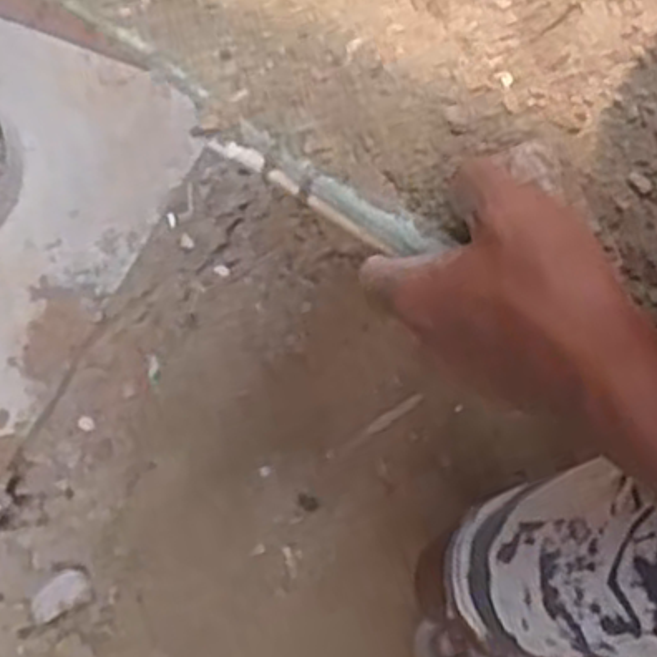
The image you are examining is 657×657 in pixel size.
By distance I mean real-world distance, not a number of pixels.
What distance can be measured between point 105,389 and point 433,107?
927 millimetres

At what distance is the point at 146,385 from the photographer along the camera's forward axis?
1.344 meters

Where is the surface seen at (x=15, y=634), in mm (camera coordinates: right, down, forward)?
(-317, 313, 1307)

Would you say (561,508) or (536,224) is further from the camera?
(561,508)

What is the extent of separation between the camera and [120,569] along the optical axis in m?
1.318

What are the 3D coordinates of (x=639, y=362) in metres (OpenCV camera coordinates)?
(0.101, 0.011, 0.370)

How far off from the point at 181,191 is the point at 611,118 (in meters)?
0.908

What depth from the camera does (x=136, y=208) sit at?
1.328 meters

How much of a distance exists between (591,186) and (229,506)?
90.2cm

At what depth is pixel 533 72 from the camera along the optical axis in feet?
1.488

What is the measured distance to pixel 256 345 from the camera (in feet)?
4.509

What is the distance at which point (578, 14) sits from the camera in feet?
1.479

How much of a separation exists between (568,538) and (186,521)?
0.706 m

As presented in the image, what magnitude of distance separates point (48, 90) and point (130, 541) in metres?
0.512

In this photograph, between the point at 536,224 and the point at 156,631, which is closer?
the point at 536,224

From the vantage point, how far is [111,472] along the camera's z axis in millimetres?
1335

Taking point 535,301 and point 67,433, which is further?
point 67,433

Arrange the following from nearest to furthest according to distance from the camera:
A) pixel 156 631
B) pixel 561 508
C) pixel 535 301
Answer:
pixel 535 301
pixel 561 508
pixel 156 631

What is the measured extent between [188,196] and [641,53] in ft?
2.991

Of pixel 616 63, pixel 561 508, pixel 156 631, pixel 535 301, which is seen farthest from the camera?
pixel 156 631

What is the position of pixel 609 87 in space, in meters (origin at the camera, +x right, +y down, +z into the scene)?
(0.113, -0.097, 0.452)

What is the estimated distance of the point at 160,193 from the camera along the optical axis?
1328mm

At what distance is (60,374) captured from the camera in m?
1.310
